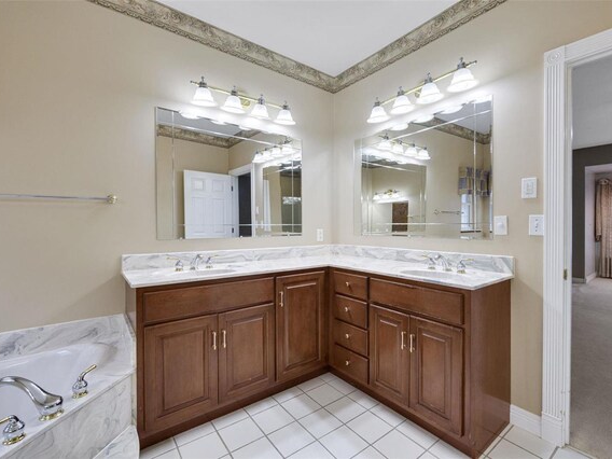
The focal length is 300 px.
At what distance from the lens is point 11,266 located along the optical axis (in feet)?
5.56

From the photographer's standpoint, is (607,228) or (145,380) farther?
(607,228)

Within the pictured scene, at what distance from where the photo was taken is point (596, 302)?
4263mm

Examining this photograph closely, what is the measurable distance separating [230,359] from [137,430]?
1.78 ft

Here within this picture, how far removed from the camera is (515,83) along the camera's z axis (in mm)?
1739

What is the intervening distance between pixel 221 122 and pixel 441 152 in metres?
1.71

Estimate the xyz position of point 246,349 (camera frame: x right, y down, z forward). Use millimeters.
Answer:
(-380, 771, 1928)

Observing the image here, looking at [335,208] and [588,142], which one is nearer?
[335,208]

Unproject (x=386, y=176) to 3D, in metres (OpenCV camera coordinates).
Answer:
(0.72, -0.47, 2.61)

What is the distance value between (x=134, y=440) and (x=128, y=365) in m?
0.32

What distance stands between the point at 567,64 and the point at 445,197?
98 centimetres

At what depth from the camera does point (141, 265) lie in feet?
6.65

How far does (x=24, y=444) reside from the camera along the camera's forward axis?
966 mm

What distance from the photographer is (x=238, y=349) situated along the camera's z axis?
190cm

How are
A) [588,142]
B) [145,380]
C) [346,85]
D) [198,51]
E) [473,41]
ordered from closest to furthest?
[145,380]
[473,41]
[198,51]
[346,85]
[588,142]

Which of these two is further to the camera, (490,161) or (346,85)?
(346,85)

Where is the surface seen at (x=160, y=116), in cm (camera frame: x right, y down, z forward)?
(-101, -78, 212)

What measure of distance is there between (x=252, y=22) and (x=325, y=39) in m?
0.57

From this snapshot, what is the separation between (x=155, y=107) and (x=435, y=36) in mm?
2068

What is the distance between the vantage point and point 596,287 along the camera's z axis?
5.25 m

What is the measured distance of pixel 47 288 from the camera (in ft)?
5.84

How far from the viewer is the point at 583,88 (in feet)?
9.30

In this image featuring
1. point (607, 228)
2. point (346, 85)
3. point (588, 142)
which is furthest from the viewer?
point (607, 228)
